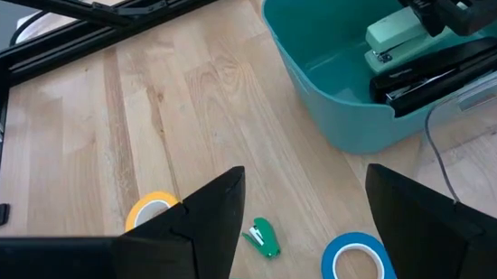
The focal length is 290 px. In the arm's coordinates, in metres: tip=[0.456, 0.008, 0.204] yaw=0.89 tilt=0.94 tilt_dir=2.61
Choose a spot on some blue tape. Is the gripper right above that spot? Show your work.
Blue tape: pixel (351, 241)
Where the gripper would land: (330, 253)
Error right in the image ≈ 0.019 m
Error up in the image ≈ 0.010 m
Image right, in the arm's axes = (cos(yaw), sin(yaw)) = (cos(0.89), sin(0.89)) = (0.629, 0.777)
Image up, in the arm's axes = (-sin(yaw), cos(yaw)) = (-0.777, 0.629)
Move = error right * image right + error up * image up = 0.019 * (0.629, 0.777) + 0.010 * (-0.777, 0.629) = (0.004, 0.021) m
Target = tip + move = (0.456, 0.008) + (0.004, 0.021) = (0.460, 0.029) m
Length of the move = sqrt(0.004^2 + 0.021^2) = 0.021 m
Lined up (within 0.02 m)? 0.021 >= 0.02, so no
